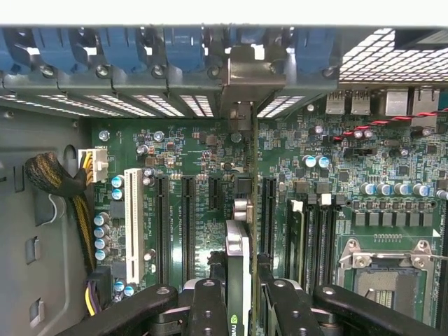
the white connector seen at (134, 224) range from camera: 205 mm
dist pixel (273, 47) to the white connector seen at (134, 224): 160 mm
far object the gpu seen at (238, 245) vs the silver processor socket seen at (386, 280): The silver processor socket
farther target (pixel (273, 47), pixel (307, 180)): Pixel (307, 180)
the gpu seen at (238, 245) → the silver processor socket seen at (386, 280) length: 158 mm
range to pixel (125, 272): 216 mm
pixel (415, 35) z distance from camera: 75 mm
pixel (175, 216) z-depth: 215 mm
